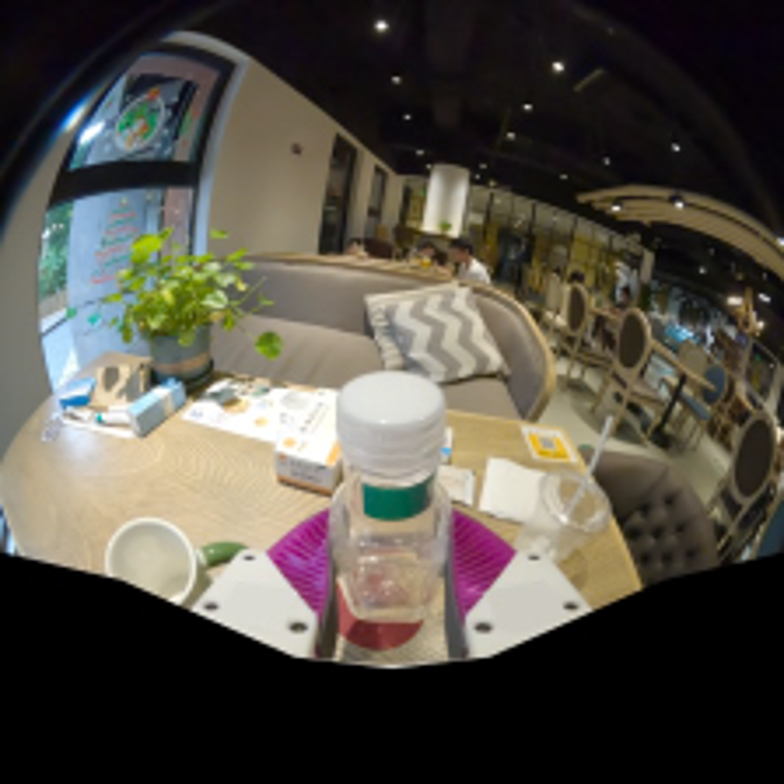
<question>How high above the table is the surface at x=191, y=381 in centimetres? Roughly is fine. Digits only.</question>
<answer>2</answer>
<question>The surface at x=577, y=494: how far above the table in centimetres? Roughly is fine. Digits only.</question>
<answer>11</answer>
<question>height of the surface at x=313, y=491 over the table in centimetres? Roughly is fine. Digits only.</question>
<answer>0</answer>
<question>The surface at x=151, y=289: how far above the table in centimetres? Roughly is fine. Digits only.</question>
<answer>20</answer>
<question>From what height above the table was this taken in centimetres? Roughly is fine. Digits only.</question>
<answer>30</answer>
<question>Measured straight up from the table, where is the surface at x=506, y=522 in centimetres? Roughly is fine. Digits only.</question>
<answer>0</answer>
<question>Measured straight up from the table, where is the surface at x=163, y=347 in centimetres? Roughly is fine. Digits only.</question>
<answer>10</answer>
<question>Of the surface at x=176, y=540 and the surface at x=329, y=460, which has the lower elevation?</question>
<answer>surface at x=329, y=460</answer>
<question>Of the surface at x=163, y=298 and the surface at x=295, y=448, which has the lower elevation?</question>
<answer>surface at x=295, y=448</answer>
